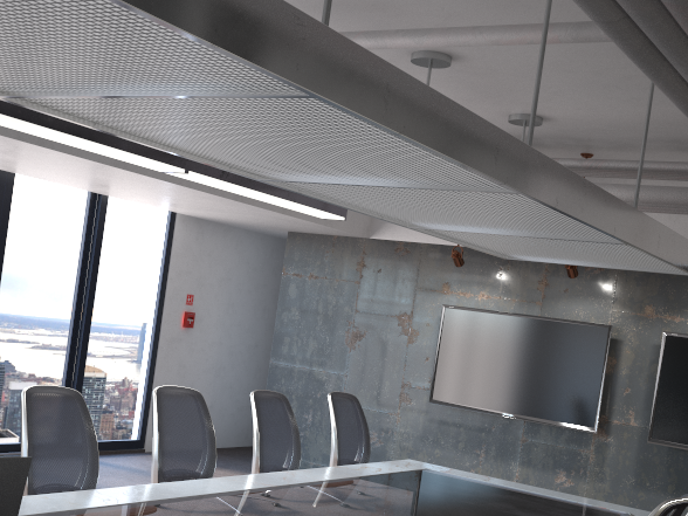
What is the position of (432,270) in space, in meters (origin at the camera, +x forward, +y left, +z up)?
(10.29, -0.86, -0.13)

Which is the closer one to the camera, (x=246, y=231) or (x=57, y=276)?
(x=57, y=276)

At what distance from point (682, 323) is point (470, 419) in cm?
210

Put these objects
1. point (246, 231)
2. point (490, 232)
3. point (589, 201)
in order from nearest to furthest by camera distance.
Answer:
point (589, 201), point (490, 232), point (246, 231)

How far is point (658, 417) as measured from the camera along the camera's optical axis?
8940 millimetres

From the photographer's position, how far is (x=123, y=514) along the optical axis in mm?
4247

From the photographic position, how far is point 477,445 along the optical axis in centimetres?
983

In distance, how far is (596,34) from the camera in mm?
4923

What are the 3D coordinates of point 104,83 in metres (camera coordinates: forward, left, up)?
(3.24, 0.75, 0.55)

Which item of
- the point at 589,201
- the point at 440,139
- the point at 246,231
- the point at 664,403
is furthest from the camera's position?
the point at 246,231

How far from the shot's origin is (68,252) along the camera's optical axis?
9.71 meters

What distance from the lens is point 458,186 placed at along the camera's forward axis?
14.7 feet

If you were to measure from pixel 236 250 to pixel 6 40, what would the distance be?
9076 millimetres

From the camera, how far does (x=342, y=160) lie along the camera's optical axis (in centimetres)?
420

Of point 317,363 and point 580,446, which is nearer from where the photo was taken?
point 580,446

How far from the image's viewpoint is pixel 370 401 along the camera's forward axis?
34.3 feet

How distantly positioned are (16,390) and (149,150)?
4.09m

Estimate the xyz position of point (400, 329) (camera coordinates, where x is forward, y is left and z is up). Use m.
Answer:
(10.38, -0.56, -0.71)

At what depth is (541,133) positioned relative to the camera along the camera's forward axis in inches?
332

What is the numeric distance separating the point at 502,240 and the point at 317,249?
4.52 meters

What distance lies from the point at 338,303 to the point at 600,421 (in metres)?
2.92

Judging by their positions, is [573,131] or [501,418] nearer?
[573,131]

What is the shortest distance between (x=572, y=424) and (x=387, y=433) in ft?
6.25
